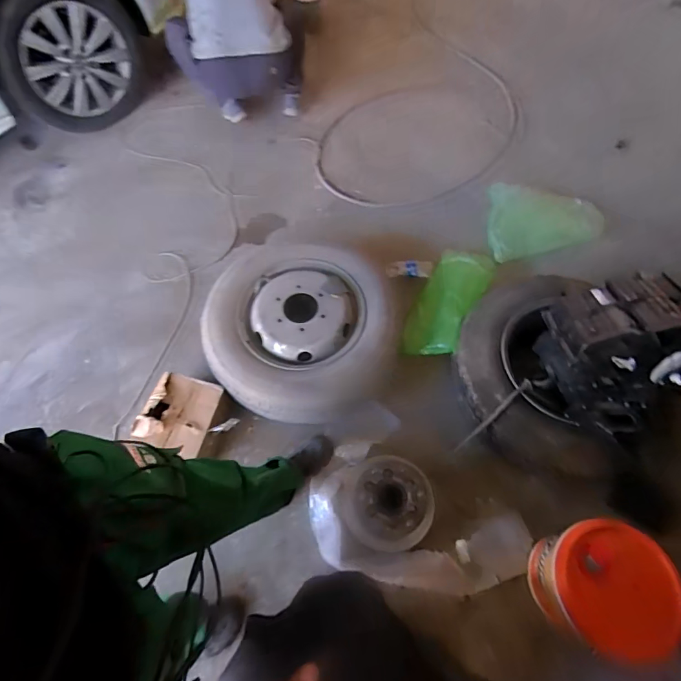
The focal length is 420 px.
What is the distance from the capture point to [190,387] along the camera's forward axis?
4.151ft

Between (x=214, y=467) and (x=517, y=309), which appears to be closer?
(x=214, y=467)

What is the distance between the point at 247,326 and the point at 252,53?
3.540ft

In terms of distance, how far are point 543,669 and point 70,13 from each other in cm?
257.5

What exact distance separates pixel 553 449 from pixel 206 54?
1.829 meters

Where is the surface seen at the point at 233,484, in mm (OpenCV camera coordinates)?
(-212, 286, 839)

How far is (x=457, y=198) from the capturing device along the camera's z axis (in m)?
1.750

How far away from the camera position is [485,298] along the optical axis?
1.377 m

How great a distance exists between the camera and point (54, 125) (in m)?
1.770

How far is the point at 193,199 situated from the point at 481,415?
1.369 metres

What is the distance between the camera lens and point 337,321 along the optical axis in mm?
1286

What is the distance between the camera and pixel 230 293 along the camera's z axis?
52.97 inches

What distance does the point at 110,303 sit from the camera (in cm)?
153.5

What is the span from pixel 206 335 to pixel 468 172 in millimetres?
1271

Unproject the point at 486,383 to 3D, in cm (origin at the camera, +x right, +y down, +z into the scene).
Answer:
(41.9, 12.4, 122.0)

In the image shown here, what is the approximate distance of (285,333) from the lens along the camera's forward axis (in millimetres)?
1268

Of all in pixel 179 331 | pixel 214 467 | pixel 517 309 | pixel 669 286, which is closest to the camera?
pixel 214 467

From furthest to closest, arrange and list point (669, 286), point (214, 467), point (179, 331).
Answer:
point (179, 331) → point (669, 286) → point (214, 467)

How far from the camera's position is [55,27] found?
157.5cm

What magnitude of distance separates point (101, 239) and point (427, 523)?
154.8 cm

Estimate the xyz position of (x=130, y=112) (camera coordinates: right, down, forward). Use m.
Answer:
(-0.985, -1.070, 1.986)

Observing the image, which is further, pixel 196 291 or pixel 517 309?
pixel 196 291

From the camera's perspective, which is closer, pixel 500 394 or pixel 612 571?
pixel 612 571
